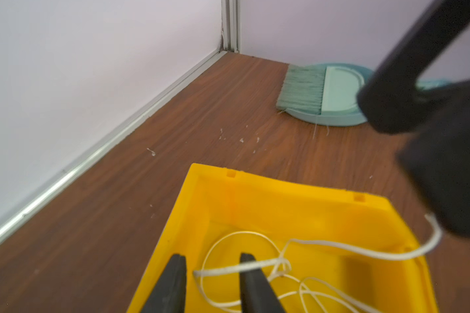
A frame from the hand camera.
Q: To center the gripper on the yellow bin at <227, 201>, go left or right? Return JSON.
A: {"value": "right"}
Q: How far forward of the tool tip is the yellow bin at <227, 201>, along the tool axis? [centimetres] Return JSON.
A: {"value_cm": 9.0}
